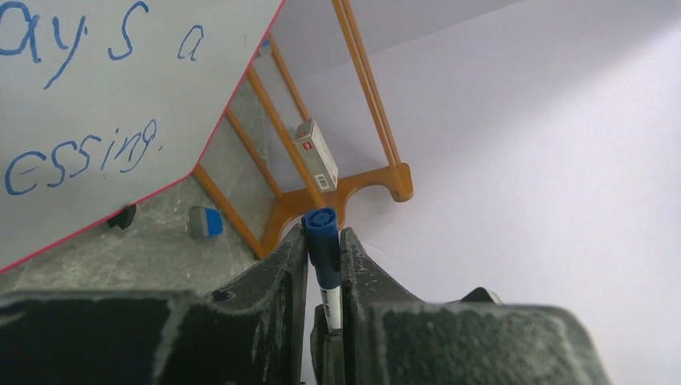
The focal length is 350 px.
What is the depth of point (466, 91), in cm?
74.3
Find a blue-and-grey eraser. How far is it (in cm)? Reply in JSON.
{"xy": [204, 216], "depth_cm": 51.4}
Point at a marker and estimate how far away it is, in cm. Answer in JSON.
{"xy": [320, 220], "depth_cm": 13.3}
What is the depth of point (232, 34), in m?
0.344
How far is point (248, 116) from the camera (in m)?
0.743
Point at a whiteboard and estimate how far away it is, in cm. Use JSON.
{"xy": [121, 68], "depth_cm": 24.1}
